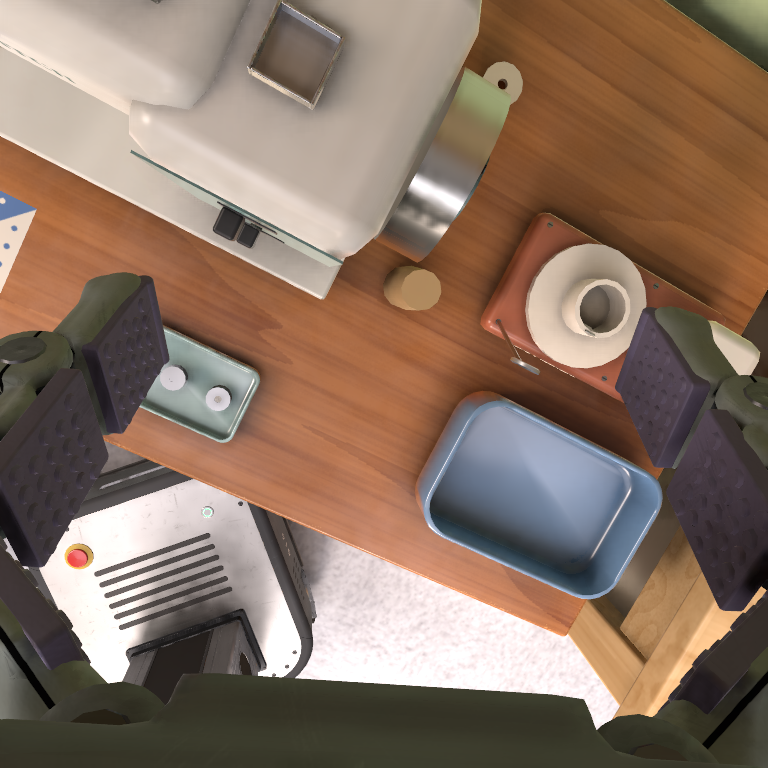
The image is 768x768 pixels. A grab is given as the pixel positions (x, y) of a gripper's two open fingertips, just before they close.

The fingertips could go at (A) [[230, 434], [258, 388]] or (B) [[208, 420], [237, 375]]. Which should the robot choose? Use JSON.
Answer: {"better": "B", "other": "misses"}

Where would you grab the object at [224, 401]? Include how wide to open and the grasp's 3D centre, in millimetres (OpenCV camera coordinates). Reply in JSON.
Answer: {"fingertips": [[191, 399], [247, 393]], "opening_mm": 47, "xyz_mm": [-141, 11, 521]}

